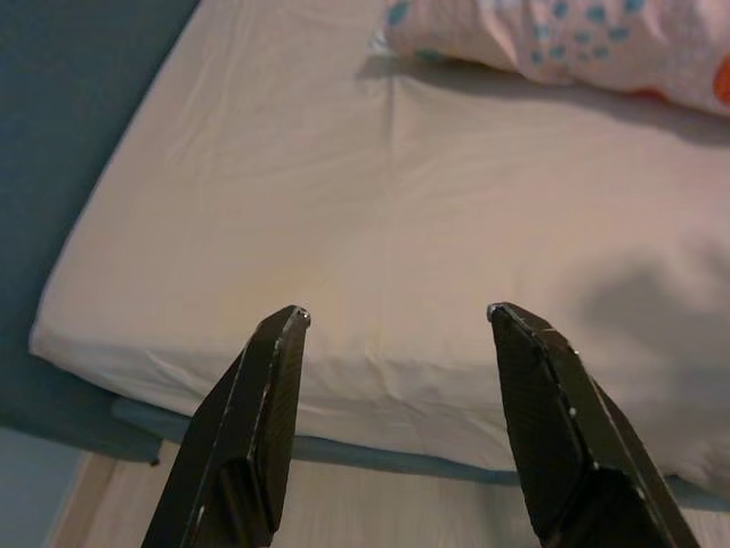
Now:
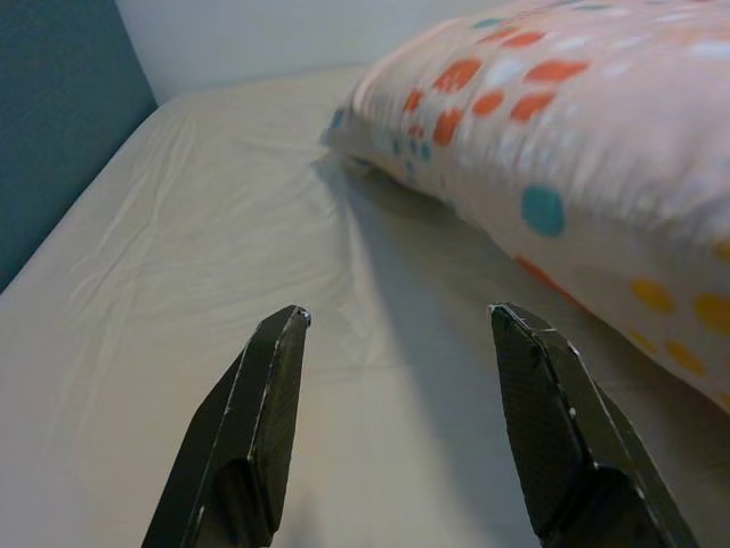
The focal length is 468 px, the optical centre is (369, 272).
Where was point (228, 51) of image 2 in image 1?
out of view
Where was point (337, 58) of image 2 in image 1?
out of view
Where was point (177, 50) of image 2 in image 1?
out of view
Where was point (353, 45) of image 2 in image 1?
out of view
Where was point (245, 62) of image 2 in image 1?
out of view
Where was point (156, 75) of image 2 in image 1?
out of view
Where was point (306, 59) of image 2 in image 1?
out of view
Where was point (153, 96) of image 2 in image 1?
out of view
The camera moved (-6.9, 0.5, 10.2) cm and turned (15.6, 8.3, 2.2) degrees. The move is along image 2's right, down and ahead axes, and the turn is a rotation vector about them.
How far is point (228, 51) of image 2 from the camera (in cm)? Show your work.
Same point in image 1: out of view, so can't triangulate
Depth: about 85.4 cm
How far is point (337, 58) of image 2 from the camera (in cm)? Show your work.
Same point in image 1: out of view, so can't triangulate
Depth: about 86.9 cm
